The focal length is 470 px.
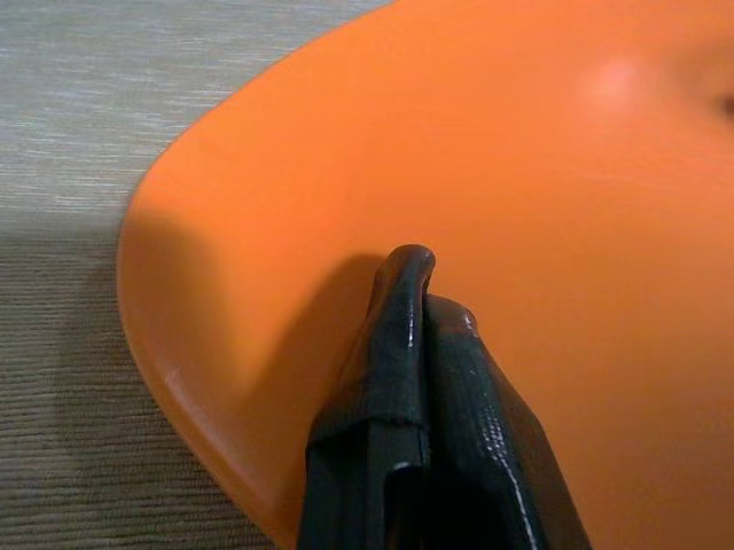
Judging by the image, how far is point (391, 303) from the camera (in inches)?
3.05

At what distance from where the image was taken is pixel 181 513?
0.245 feet

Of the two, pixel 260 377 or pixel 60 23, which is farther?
pixel 60 23

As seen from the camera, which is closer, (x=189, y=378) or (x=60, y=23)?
(x=189, y=378)

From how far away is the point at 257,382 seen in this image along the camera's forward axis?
90 mm

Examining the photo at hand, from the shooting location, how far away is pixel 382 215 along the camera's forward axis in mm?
121

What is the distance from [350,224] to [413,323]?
52 mm

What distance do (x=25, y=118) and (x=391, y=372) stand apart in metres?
0.144

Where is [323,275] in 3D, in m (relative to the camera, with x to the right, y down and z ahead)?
(-0.010, 0.000, 0.109)

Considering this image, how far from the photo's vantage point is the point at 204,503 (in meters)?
0.075

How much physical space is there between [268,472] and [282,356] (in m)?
0.024

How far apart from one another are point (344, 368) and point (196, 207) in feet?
0.230

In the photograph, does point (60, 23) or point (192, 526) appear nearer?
point (192, 526)

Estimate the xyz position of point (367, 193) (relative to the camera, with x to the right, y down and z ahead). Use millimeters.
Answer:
(0, -22, 126)

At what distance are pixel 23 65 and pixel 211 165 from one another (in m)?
0.090

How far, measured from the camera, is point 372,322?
2.98 inches

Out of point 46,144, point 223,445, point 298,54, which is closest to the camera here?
point 223,445

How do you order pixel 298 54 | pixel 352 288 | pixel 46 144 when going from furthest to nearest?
pixel 298 54 → pixel 46 144 → pixel 352 288

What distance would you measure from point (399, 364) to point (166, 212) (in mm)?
80

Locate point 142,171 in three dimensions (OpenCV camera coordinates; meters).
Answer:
(-0.061, -0.028, 0.126)

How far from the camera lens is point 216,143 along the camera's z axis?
0.135m

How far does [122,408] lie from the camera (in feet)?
0.277

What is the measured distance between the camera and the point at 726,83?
0.144m
